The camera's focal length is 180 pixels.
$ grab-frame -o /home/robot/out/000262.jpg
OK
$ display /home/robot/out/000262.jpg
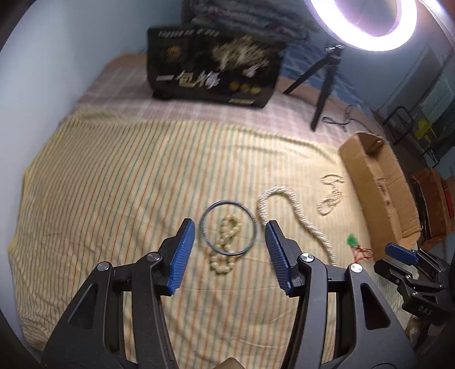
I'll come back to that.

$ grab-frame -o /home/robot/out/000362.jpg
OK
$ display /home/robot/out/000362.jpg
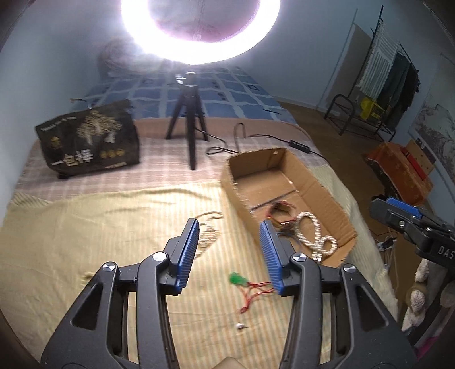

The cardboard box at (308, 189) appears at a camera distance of 35.4 cm.
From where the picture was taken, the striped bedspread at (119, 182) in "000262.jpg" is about 20.2 cm away.
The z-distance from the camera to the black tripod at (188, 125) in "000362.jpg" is 34.0 cm.
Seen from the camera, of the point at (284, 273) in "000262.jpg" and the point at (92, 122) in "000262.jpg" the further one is the point at (92, 122) in "000262.jpg".
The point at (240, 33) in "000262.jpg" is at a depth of 20.4 cm.
